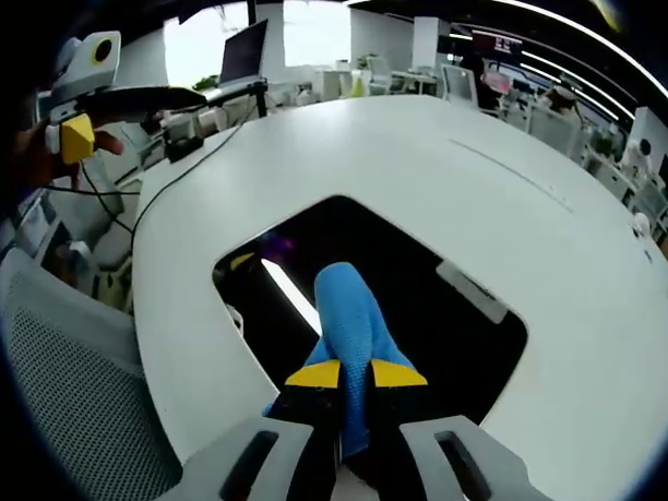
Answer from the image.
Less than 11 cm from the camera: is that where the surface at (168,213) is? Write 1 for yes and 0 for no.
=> 0
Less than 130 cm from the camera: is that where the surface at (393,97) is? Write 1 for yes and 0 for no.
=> 1
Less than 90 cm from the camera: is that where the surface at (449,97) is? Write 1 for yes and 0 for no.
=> 0
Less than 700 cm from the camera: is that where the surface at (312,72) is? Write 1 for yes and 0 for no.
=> 1
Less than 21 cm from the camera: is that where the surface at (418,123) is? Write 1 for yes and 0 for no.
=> 0
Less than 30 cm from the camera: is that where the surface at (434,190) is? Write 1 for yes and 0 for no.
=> 1
